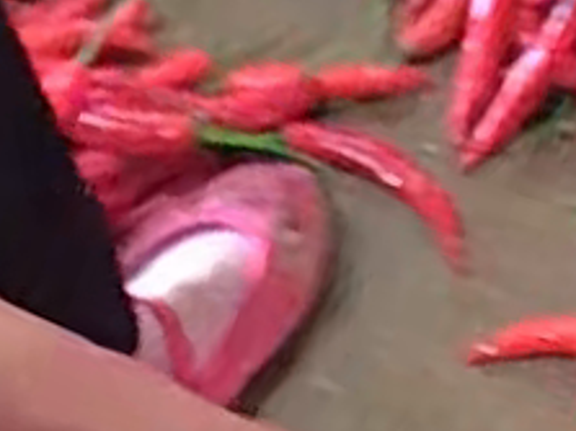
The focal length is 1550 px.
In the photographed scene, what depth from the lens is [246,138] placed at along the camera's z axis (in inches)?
31.11

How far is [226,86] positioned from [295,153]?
0.171 ft

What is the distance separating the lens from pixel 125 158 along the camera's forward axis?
781 mm

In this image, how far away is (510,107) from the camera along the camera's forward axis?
80.4cm

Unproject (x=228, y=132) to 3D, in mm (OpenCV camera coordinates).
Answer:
(-30, -42, 790)

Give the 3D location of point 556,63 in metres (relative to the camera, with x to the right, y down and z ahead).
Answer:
(0.139, -0.079, 0.791)

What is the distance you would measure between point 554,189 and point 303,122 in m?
0.134

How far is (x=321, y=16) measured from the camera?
868mm

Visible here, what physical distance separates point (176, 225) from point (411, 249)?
0.117 m

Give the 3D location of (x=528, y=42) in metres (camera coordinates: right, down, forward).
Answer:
(0.126, -0.091, 0.802)

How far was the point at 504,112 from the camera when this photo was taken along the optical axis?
0.803 meters

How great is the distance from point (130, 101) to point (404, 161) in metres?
0.144

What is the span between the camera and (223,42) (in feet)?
2.928

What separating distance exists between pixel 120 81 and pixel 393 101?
5.63 inches

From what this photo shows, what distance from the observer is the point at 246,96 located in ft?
2.625

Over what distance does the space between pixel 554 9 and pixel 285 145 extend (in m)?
0.157

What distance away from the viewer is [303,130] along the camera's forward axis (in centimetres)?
80.0

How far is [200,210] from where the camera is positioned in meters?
0.745
